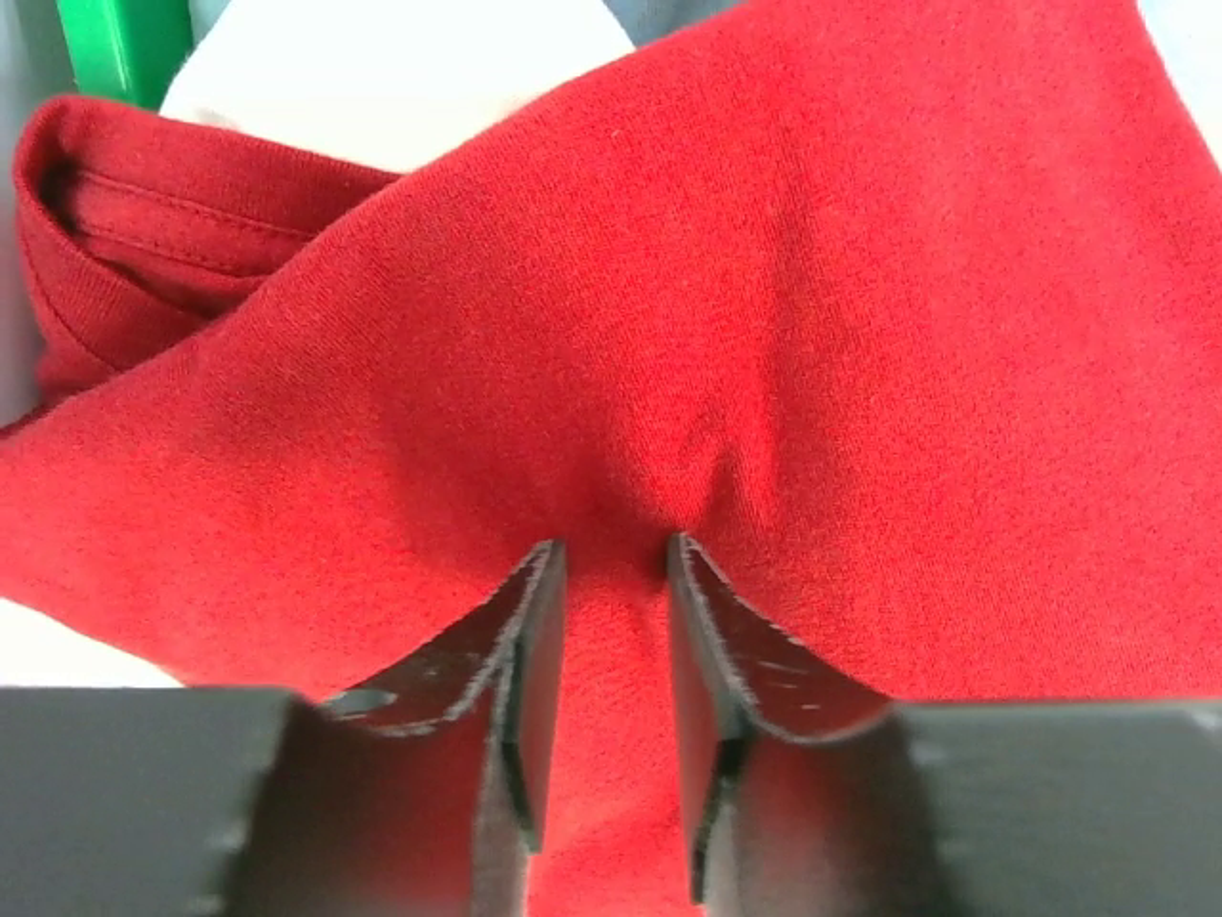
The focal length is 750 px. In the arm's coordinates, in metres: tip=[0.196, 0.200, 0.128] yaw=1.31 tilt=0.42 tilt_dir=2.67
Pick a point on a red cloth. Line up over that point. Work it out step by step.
Red cloth: at (833, 287)
Where the gripper would land: (613, 553)
Error right in the image ≈ 0.041 m
Error up in the image ≈ 0.050 m
Image right, in the arm's axes = (cos(yaw), sin(yaw)) = (cos(1.31), sin(1.31)) = (0.258, 0.966)
Image up, in the arm's axes = (-sin(yaw), cos(yaw)) = (-0.966, 0.258)
Move = error right × image right + error up × image up = 0.041 × (0.258, 0.966) + 0.050 × (-0.966, 0.258) = (-0.038, 0.053) m
New position = tip + move = (0.196, 0.200) + (-0.038, 0.053) = (0.158, 0.253) m
Length of the move = √((-0.038)² + 0.053²) = 0.065 m
Already lined up (within 0.02 m)? 0.065 ≥ 0.02, so no
